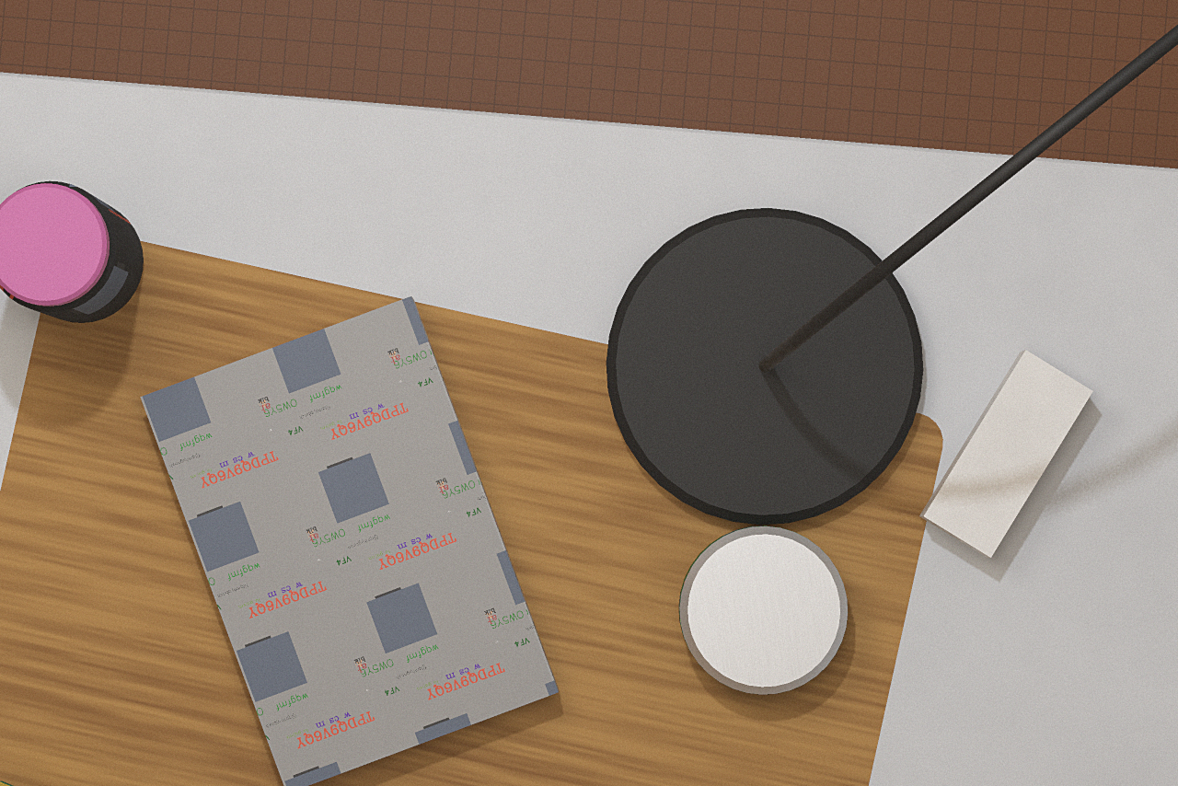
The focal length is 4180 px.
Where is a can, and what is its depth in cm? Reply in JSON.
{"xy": [763, 609], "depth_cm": 210.7}
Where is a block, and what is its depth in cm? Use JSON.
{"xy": [1006, 454], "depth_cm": 211.5}
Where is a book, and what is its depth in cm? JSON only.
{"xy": [350, 544], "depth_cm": 211.7}
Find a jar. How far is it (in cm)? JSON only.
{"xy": [67, 253], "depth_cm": 200.2}
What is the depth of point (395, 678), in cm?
211.5
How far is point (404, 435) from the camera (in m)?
2.118
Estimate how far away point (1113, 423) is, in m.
2.145
